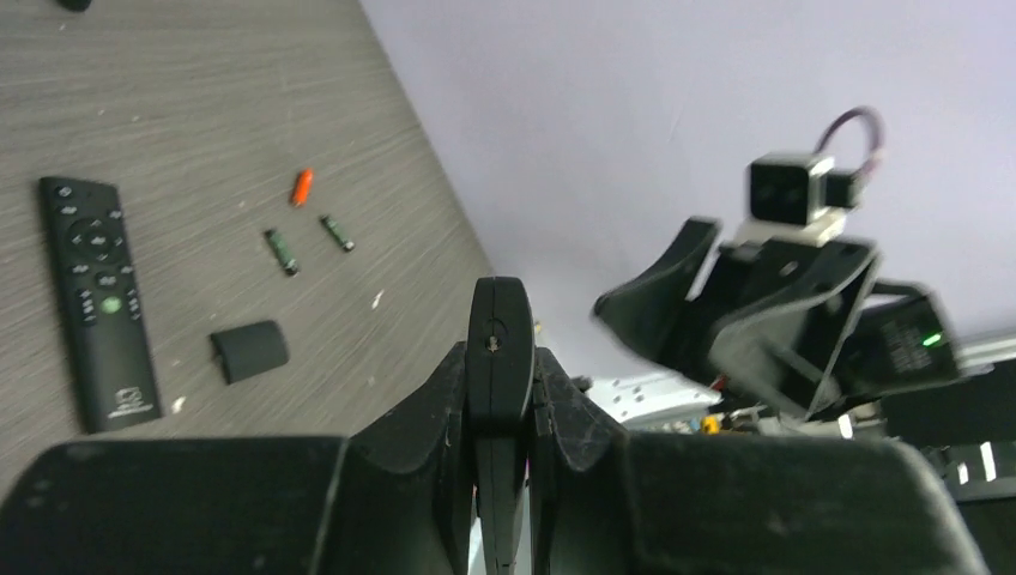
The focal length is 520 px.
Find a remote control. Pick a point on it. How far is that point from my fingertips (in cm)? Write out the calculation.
Where the fingertips would meet: pixel (496, 352), depth ≈ 14.9 cm
Remote control: pixel (83, 212), depth ≈ 30.3 cm
Forward = object depth − fingertip depth = 30.3 − 14.9 = 15.4 cm
Right of the fingertips ≈ -24.8 cm
Down from the fingertips ≈ -6.3 cm
Straight-line distance = √(forward² + right² + down²) = √(15.4² + (-24.8)² + (-6.3)²) = 29.9 cm
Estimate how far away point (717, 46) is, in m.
0.643
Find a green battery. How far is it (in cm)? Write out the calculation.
Pixel: (273, 236)
Edges: (269, 230), (295, 275)
Apparent size = √((295 − 269)² + (275 − 230)²) = 52 px
Physical size ≈ 4.3 cm
Distance from the camera = focal length × physical size ÷ apparent size = 520 × 4.3 ÷ 52 = 43.0 cm
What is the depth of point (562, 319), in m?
0.860
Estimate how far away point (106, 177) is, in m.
0.333
